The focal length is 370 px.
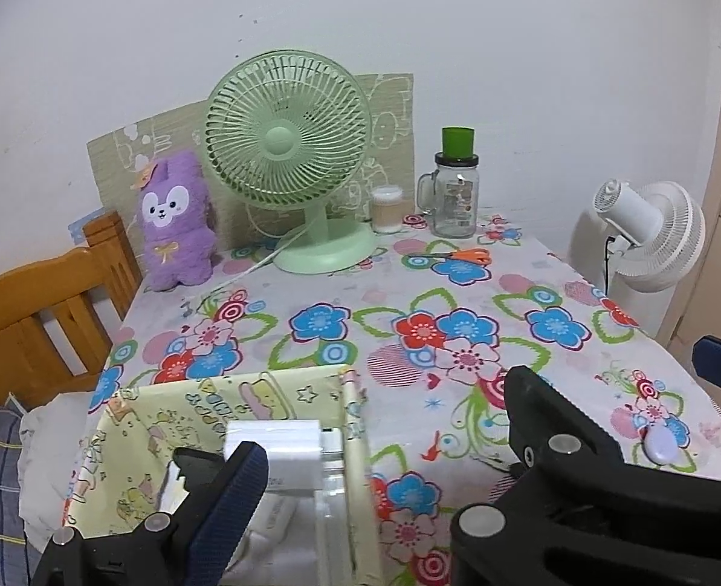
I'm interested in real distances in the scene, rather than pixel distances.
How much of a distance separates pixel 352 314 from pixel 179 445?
257 millimetres

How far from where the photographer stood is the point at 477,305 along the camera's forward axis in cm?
45.0

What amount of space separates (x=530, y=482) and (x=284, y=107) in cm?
43.8

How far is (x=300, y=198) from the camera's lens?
1.569ft

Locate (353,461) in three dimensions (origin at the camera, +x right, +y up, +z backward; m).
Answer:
(-0.005, -0.088, -0.182)

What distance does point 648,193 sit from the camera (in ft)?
2.229

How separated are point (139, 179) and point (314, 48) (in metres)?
0.364

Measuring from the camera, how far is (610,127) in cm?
69.5

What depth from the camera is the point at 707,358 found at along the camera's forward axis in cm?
10.2

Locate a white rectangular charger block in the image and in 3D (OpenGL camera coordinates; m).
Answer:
(273, 442), at (-0.050, -0.081, -0.190)

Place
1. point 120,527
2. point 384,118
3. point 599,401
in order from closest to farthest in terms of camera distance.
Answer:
point 120,527
point 599,401
point 384,118

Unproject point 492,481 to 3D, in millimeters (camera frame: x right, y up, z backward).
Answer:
(102, -147, -252)

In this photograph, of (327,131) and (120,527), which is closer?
(120,527)

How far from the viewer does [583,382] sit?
1.056 feet

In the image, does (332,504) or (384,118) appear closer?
(332,504)

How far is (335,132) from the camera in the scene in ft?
1.369

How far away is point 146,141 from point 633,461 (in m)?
0.800

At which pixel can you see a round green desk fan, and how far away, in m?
[288, 133], 0.402 m

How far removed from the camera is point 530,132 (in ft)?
2.241

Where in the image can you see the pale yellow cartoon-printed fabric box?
(363,516)
